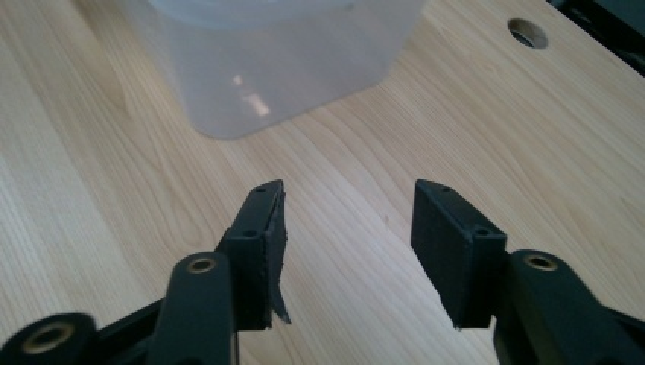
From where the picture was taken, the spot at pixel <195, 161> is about 0.206 m away.
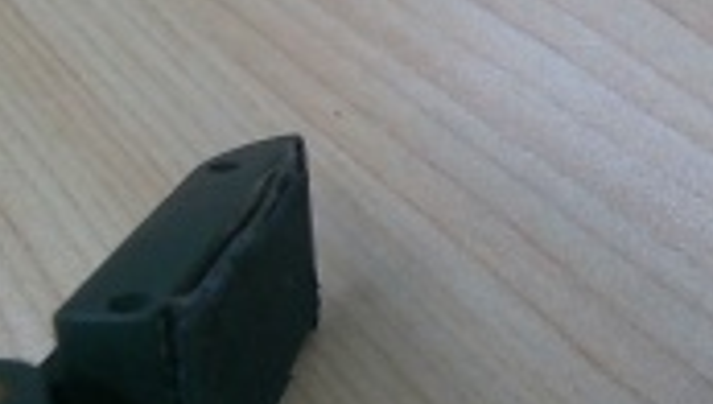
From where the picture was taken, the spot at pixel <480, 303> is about 0.107 m away.
